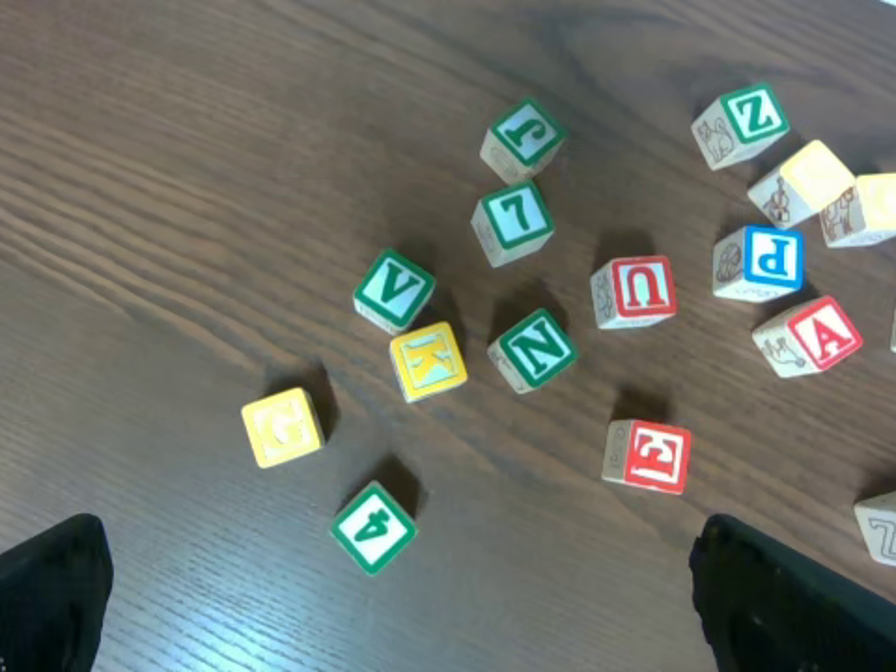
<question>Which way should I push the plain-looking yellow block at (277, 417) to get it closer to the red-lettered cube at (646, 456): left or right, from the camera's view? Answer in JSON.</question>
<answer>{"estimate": "right"}</answer>
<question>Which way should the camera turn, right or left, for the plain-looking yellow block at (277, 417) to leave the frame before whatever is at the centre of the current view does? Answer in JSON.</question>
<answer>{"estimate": "right"}</answer>
